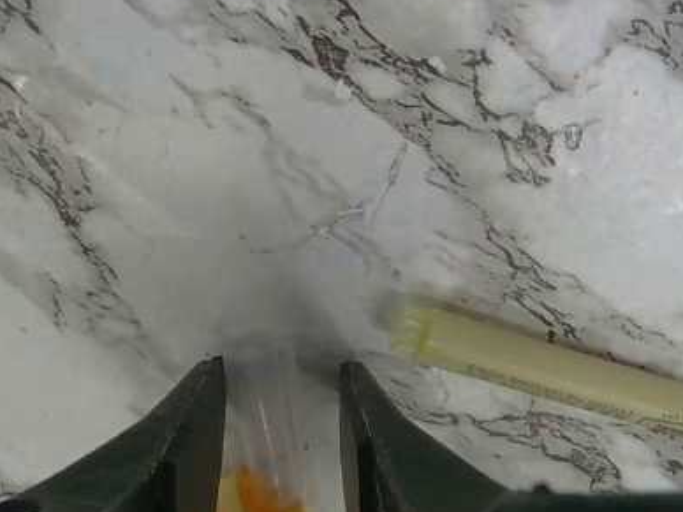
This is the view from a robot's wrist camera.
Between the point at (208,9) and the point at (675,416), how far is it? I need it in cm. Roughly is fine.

roughly 12 centimeters

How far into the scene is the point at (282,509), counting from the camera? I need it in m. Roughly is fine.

roughly 0.15 meters

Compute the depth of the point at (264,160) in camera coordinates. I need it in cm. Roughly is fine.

roughly 13 centimeters

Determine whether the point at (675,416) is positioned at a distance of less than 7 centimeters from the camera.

no

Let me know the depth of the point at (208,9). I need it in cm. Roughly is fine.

roughly 12 centimeters

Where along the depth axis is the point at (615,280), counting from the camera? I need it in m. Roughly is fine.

roughly 0.14 meters

